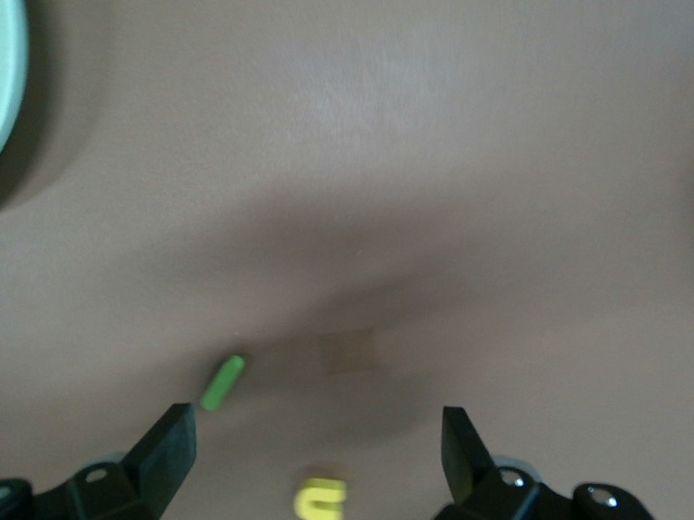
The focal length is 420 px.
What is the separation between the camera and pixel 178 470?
13.4 centimetres

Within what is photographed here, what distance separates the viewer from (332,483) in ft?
0.774

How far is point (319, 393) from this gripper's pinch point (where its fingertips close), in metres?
0.065

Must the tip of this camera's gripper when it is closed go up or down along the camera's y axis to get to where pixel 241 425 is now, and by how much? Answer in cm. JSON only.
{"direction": "down", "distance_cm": 3.1}

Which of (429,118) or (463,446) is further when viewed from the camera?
(429,118)

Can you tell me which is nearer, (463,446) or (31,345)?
(463,446)

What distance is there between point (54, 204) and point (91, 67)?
0.223 feet

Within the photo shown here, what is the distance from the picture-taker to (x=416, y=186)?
0.670ft

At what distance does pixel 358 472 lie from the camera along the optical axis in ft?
0.782

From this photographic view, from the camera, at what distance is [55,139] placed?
0.652 ft

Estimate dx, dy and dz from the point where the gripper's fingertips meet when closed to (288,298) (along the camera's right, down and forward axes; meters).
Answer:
(-0.020, -0.041, 0.052)

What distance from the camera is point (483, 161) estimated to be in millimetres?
202

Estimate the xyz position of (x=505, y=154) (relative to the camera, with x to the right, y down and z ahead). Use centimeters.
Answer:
(7.5, -5.2, 20.1)

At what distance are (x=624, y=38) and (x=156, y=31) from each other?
214 millimetres

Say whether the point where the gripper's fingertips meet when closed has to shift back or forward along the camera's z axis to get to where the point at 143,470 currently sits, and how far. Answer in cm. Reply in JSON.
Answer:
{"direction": "back", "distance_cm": 5.1}

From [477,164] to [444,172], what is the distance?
0.055 feet

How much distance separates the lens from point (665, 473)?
0.239m

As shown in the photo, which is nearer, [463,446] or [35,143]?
[463,446]

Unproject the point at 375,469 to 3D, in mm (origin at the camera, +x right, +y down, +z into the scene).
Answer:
(15, 119, 238)

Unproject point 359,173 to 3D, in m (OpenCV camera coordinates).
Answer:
(0.005, -0.042, 0.203)

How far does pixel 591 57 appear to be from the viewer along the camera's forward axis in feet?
0.629

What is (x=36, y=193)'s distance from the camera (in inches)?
8.04

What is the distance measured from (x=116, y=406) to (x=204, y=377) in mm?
53

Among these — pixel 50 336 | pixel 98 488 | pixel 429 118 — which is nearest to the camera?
pixel 98 488

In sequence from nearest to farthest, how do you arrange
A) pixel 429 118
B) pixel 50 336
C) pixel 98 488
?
pixel 98 488
pixel 429 118
pixel 50 336

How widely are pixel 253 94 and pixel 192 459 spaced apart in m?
0.156

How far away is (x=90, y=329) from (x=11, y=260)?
5.2 centimetres
